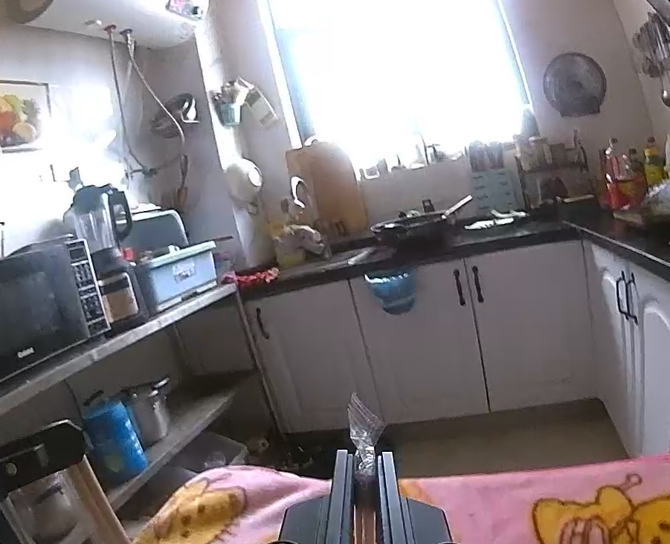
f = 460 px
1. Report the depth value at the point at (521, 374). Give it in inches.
Close to 58.8 in.
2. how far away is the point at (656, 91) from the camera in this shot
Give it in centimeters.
Looks like 145.3 cm.
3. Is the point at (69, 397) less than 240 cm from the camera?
yes
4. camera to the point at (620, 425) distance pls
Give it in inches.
I'd estimate 45.0 in.
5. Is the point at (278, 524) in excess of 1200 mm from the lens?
no
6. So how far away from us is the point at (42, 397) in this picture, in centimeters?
118.2 cm or so.
